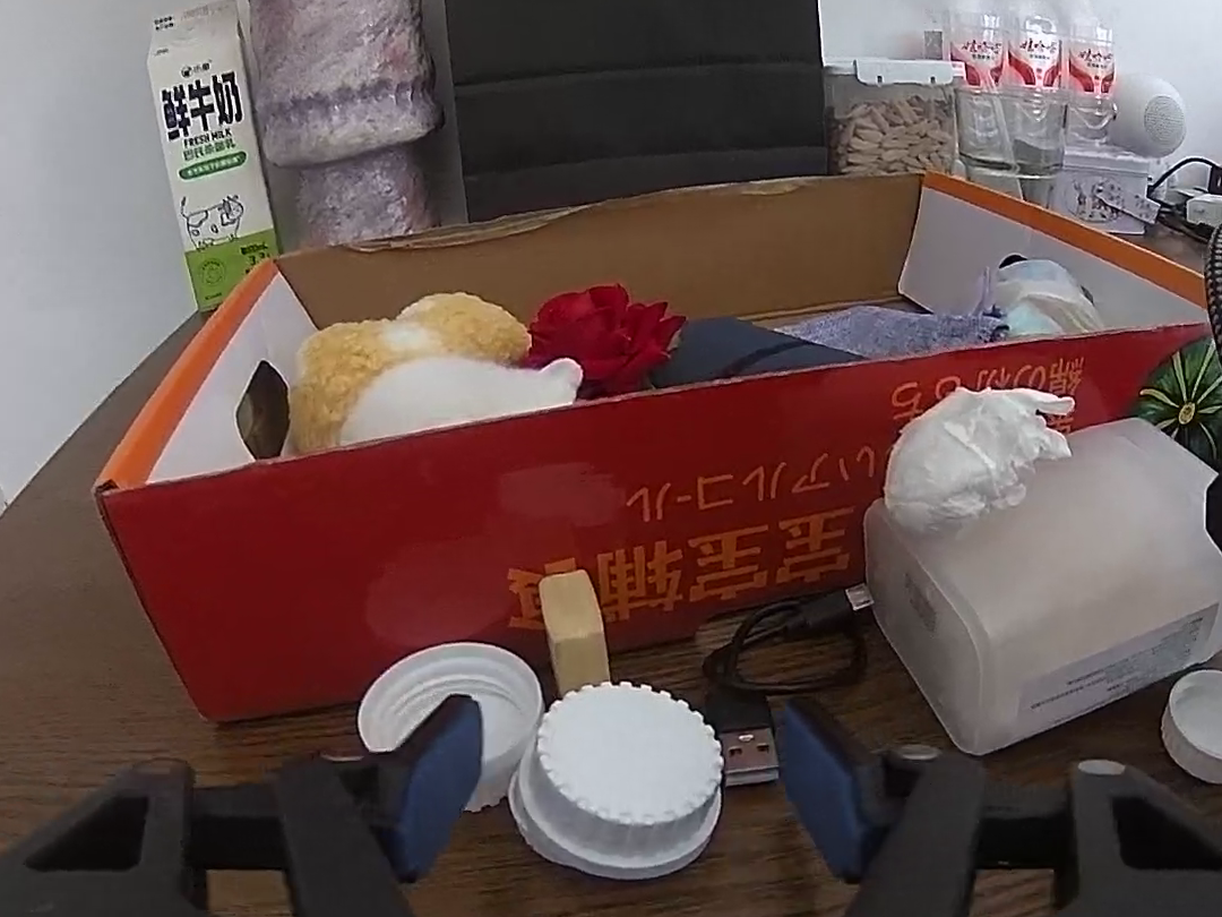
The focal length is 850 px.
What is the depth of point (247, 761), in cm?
19.0
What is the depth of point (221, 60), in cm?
49.2
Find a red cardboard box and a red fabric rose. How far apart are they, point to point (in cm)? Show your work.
Red cardboard box: pixel (461, 533), depth ~ 18.1 cm
Red fabric rose: pixel (602, 335), depth ~ 27.9 cm
Offset in the image plane ~ 6.9 cm
Depth offset = 27.9 - 18.1 = 9.8 cm
Total distance = sqrt(offset in the image plane**2 + depth offset**2) = sqrt(6.9**2 + 9.8**2) = 12.0 cm
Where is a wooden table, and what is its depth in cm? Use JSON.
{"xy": [19, 613], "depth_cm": 25.2}
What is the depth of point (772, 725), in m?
0.18
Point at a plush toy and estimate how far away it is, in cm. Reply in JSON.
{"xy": [404, 375], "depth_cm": 25.3}
